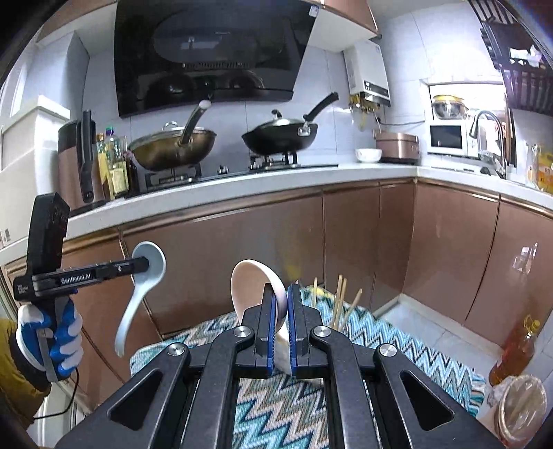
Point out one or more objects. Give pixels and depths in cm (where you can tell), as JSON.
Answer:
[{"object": "zigzag blue knit cloth", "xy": [421, 352], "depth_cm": 33.5}, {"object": "oil bottle", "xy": [515, 349]}, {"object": "lidded bin", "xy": [522, 408]}, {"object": "cream ceramic spoon", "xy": [252, 283], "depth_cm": 12.6}]

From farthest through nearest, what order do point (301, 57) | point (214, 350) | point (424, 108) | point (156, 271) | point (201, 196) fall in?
point (424, 108) > point (301, 57) > point (201, 196) > point (156, 271) > point (214, 350)

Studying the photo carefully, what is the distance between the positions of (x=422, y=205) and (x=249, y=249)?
0.857 metres

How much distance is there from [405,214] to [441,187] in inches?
9.05

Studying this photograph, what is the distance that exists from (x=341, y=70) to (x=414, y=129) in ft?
2.243

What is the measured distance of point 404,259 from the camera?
1.000 metres

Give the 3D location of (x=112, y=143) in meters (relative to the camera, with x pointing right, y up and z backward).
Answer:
(-0.633, 0.345, -0.552)

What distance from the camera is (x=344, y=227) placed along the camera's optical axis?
708mm

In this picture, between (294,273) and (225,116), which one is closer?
(294,273)

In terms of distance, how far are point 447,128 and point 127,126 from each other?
6.139ft

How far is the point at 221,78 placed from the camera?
2.505 ft

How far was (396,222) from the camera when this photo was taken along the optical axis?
0.867 metres

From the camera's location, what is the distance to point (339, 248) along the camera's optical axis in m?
0.724

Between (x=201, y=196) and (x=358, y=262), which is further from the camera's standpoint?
(x=358, y=262)

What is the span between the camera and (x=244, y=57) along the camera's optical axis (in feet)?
2.248

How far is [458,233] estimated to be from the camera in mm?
717

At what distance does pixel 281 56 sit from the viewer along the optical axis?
0.742 meters

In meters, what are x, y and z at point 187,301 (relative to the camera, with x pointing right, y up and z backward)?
(-0.253, -0.180, -0.519)
